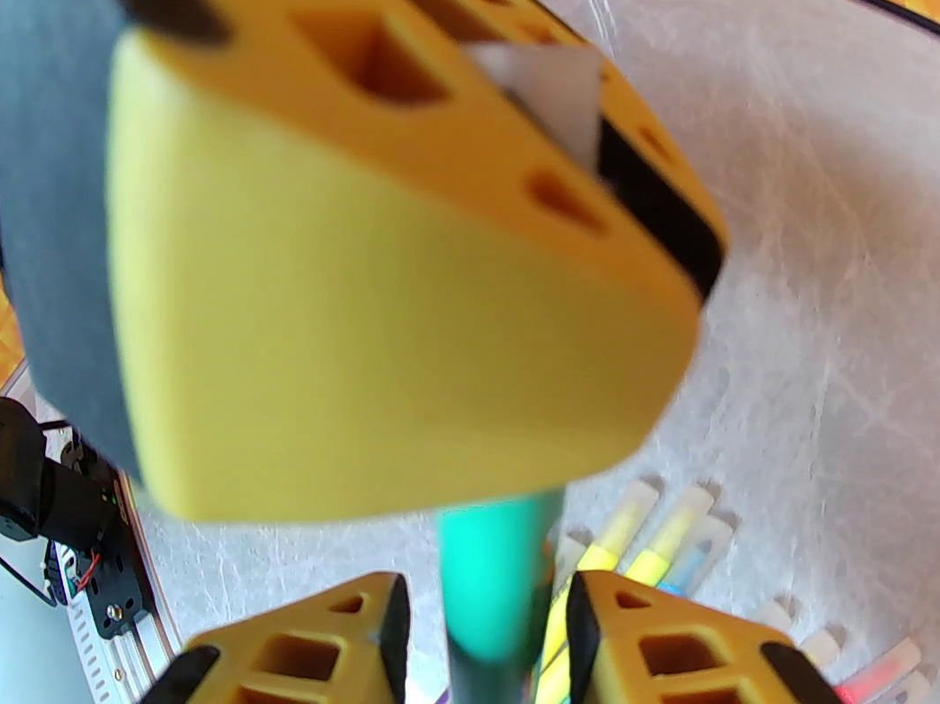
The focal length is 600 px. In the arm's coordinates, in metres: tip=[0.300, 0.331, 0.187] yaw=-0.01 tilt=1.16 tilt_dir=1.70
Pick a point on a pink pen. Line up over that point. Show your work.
Pink pen: at (903, 658)
Going straight down, the gripper lands at: (487, 581)
Error right in the picture: about 0.134 m
Error up in the picture: about -0.047 m
Picture right, in the arm's axes = (cos(yaw), sin(yaw)) = (cos(-0.01), sin(-0.01)) = (1.000, -0.010)
Picture up, in the arm's axes = (-sin(yaw), cos(yaw)) = (0.010, 1.000)
Move = error right * picture right + error up * picture up = 0.134 * (1.000, -0.010) + (-0.047) * (0.010, 1.000) = (0.134, -0.048) m
Target = tip + move = (0.300, 0.331) + (0.134, -0.048) = (0.434, 0.283) m
Distance to move = sqrt(0.134^2 + (-0.048)^2) = 0.142 m
Lined up to begin with (within 0.02 m)? 0.142 >= 0.02, so no
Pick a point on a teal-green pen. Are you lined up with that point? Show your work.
Teal-green pen: at (496, 548)
Going straight down, the gripper lands at: (487, 581)
Error right in the picture: about 0.010 m
Error up in the picture: about 0.000 m
Picture right, in the arm's axes = (cos(yaw), sin(yaw)) = (cos(-0.01), sin(-0.01)) = (1.000, -0.010)
Picture up, in the arm's axes = (-sin(yaw), cos(yaw)) = (0.010, 1.000)
Move = error right * picture right + error up * picture up = 0.010 * (1.000, -0.010) + 0.000 * (0.010, 1.000) = (0.010, 0.000) m
Target = tip + move = (0.300, 0.331) + (0.010, 0.000) = (0.310, 0.331) m
Distance to move = sqrt(0.010^2 + 0.000^2) = 0.010 m
Lined up (within 0.02 m)? 0.010 < 0.02, so yes
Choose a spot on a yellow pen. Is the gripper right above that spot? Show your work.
Yellow pen: at (642, 497)
Going straight down, the gripper lands at: (487, 581)
Error right in the picture: about 0.019 m
Error up in the picture: about 0.062 m
Picture right, in the arm's axes = (cos(yaw), sin(yaw)) = (cos(-0.01), sin(-0.01)) = (1.000, -0.010)
Picture up, in the arm's axes = (-sin(yaw), cos(yaw)) = (0.010, 1.000)
Move = error right * picture right + error up * picture up = 0.019 * (1.000, -0.010) + 0.062 * (0.010, 1.000) = (0.020, 0.062) m
Target = tip + move = (0.300, 0.331) + (0.020, 0.062) = (0.320, 0.393) m
Distance to move = sqrt(0.020^2 + 0.062^2) = 0.065 m
Lined up (within 0.02 m)? 0.065 >= 0.02, so no
